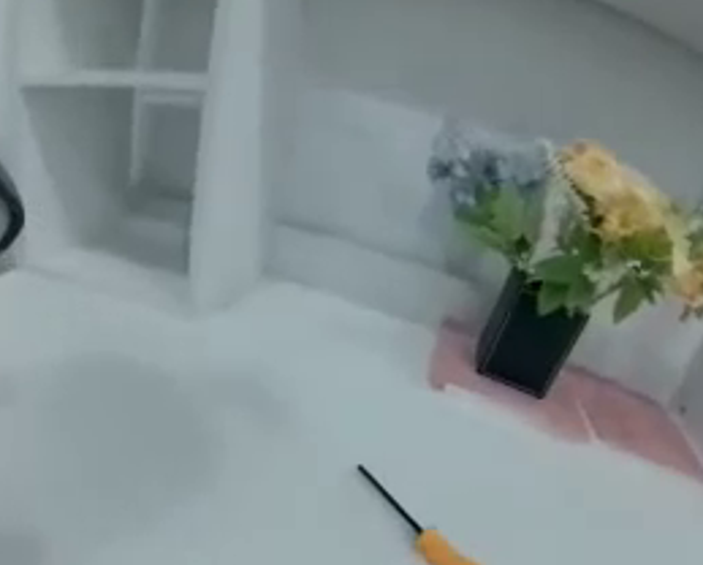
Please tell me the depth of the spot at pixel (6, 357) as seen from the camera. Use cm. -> 31.5 cm
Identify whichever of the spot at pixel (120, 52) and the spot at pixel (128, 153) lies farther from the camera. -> the spot at pixel (128, 153)
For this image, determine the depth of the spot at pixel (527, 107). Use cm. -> 54.8 cm
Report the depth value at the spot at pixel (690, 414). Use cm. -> 51.9 cm
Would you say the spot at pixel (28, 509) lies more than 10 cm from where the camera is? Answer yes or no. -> yes
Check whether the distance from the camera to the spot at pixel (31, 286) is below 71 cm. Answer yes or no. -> yes
